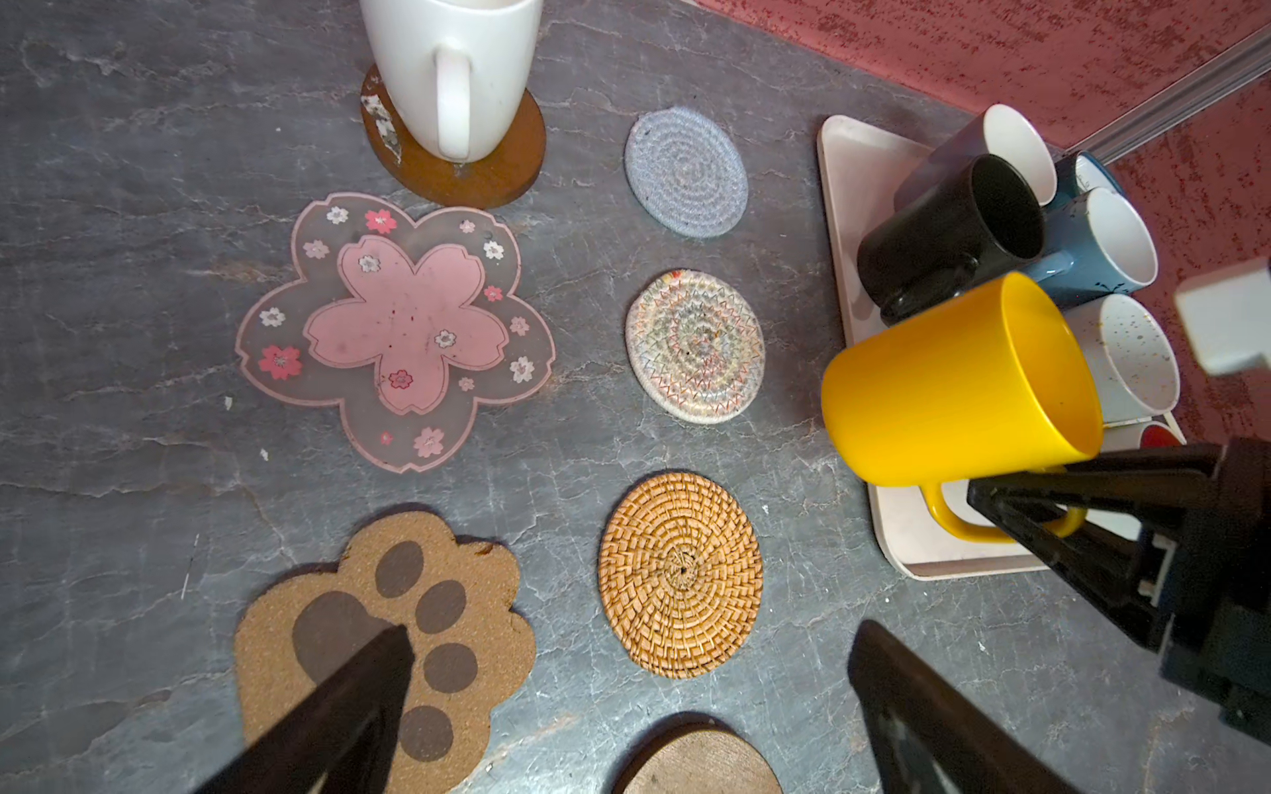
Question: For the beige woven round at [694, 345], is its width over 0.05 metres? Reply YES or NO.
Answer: YES

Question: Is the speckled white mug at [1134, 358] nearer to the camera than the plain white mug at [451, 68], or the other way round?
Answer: the plain white mug

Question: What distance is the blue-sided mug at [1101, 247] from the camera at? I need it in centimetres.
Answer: 34 centimetres

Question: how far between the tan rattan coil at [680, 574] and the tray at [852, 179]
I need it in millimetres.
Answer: 369 millimetres

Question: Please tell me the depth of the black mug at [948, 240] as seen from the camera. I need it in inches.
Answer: 13 inches

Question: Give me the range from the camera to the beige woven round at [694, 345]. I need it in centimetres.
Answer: 31 centimetres

